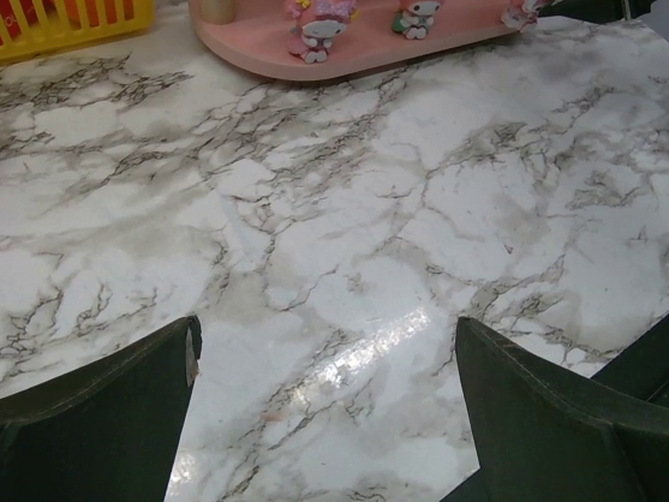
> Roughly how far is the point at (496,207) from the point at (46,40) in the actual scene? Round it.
approximately 38 cm
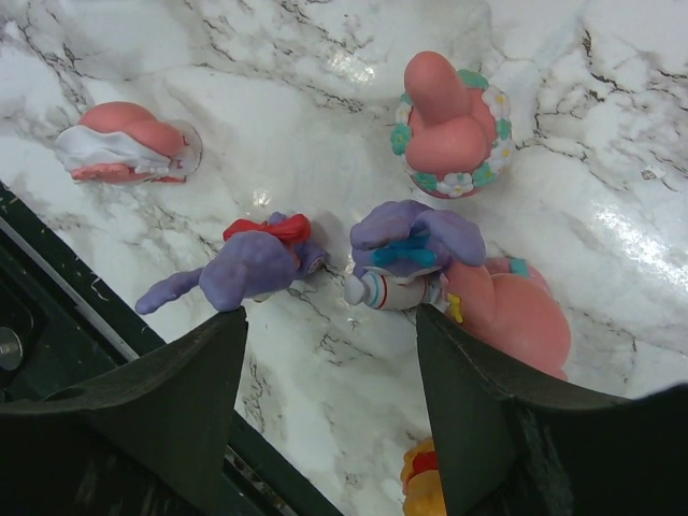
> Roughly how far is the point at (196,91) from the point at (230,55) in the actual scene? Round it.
approximately 3 cm
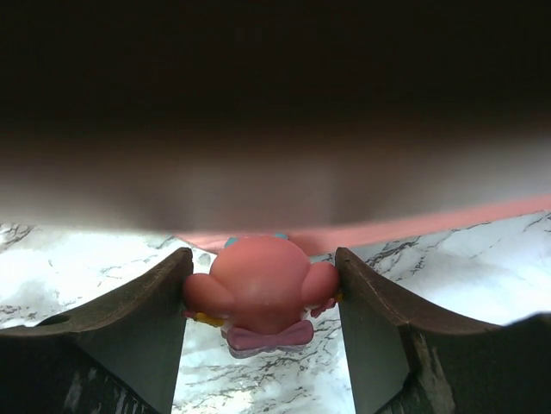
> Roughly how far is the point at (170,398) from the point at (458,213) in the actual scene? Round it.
approximately 16 cm
